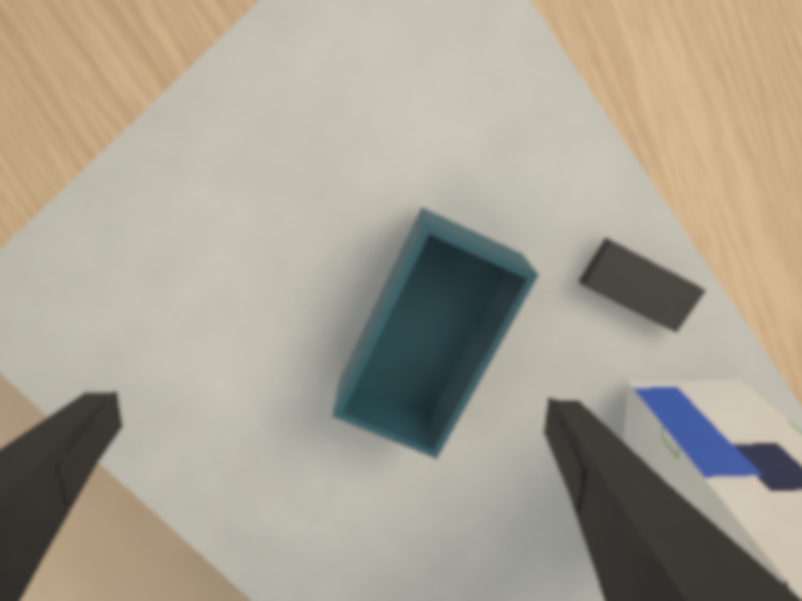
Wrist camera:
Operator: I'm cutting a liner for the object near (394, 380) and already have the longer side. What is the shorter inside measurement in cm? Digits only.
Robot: 5
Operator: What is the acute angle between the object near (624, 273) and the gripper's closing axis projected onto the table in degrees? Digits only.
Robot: 25
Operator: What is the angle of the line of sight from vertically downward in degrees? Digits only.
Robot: 17
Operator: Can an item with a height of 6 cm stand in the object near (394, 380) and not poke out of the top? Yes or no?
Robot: No
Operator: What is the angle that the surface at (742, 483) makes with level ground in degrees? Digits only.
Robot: 90
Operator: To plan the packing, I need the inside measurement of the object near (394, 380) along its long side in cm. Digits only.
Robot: 9
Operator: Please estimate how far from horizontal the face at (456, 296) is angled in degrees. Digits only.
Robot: 0
